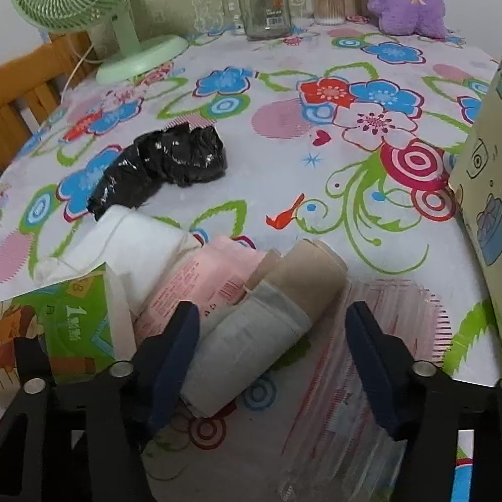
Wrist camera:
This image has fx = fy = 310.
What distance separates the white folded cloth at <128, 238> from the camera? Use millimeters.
156 mm.

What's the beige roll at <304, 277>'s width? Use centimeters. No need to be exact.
3 cm.

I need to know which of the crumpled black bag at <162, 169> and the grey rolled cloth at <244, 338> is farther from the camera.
The crumpled black bag.

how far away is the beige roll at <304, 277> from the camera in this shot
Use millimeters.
135 mm.

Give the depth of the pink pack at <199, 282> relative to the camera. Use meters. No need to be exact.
0.15 m.

